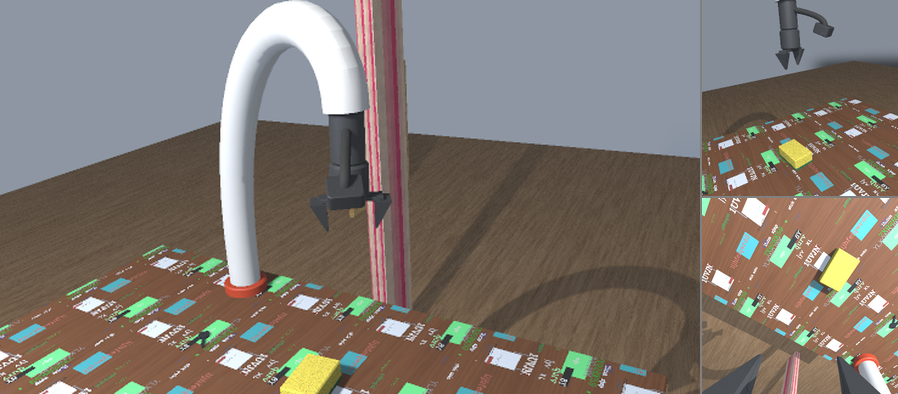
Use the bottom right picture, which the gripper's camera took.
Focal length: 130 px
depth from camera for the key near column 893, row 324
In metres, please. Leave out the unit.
0.391

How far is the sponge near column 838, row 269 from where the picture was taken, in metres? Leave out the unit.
0.304

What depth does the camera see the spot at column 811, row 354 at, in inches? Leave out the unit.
67.4

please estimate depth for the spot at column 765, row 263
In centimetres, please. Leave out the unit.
34.7

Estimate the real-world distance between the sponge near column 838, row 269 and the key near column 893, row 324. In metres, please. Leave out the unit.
0.276

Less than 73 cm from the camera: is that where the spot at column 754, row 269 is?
yep

